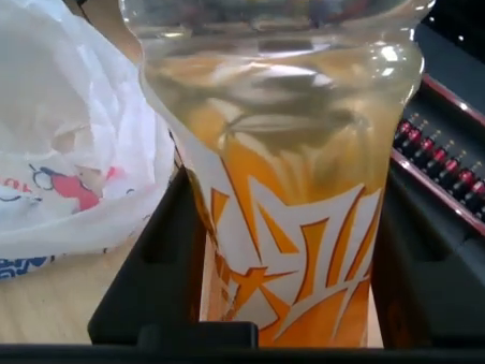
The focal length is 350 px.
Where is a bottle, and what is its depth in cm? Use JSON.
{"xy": [423, 154], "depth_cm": 169.8}
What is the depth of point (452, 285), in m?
0.073
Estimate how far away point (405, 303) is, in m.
0.076
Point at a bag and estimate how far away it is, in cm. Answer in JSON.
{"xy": [44, 145], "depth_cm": 36.2}
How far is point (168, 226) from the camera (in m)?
0.090
